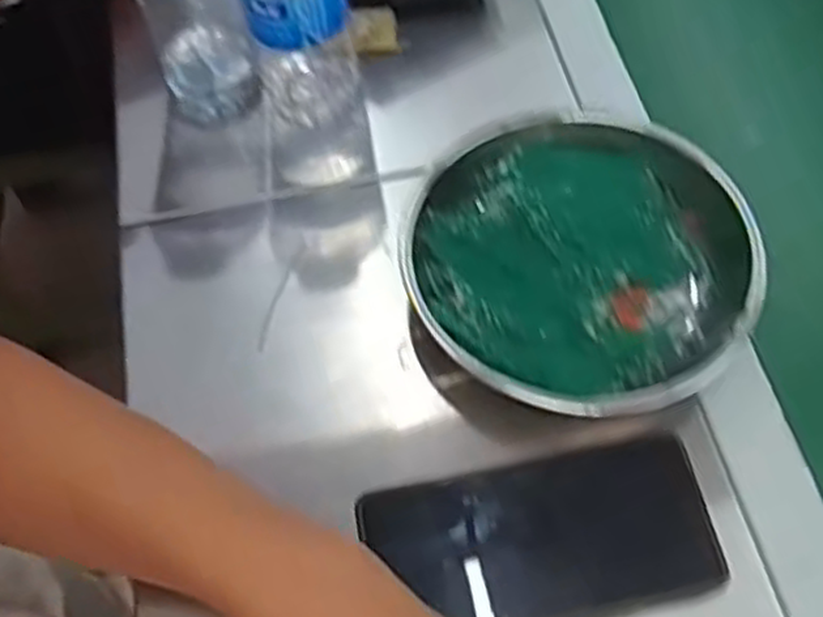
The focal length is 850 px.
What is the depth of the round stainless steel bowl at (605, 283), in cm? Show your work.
Edges: (398, 264), (766, 264)
Real size ≈ 20.3 cm
Size in pixels = 766 − 398 = 368 px
Depth = focal length × real size / size in pixels = 850 × 20.3 / 368 = 46.9 cm
